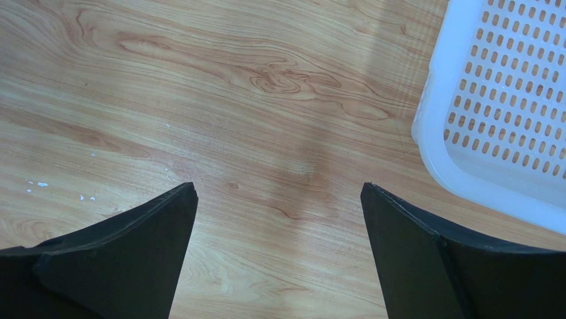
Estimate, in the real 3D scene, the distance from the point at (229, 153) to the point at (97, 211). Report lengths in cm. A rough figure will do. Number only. 13
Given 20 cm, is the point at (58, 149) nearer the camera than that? nope
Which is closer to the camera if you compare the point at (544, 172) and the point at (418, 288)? point at (418, 288)
